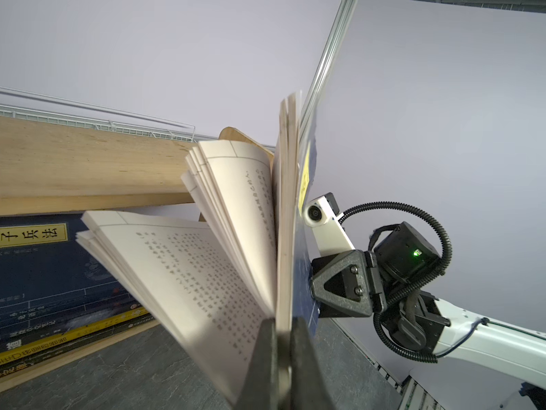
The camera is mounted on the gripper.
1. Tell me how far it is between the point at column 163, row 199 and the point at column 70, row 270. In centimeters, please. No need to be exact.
17 centimeters
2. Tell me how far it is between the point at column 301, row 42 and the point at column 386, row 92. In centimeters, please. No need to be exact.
31 centimeters
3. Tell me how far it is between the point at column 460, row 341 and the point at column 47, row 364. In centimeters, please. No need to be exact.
51 centimeters
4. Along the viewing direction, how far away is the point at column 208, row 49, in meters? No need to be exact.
Close to 0.56 meters.
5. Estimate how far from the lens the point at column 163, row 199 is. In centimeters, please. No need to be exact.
Around 28 centimeters.
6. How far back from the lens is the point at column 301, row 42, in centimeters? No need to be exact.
That's 73 centimeters.
